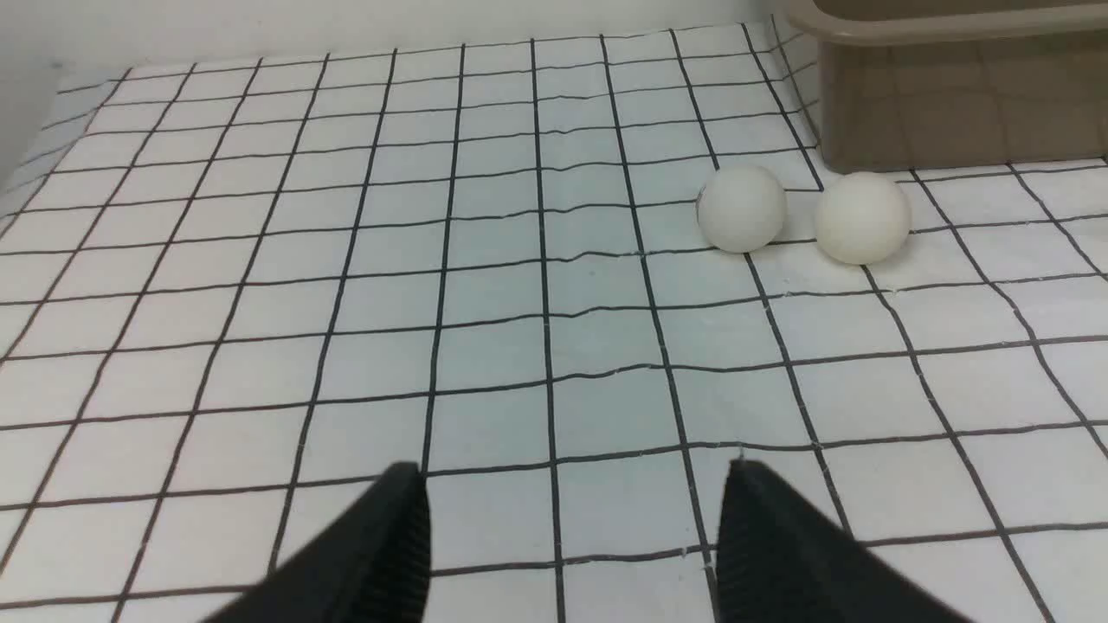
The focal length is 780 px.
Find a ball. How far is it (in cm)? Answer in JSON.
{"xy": [740, 202], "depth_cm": 34.1}
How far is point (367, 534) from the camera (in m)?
0.09
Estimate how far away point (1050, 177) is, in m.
0.39
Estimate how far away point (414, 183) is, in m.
0.42
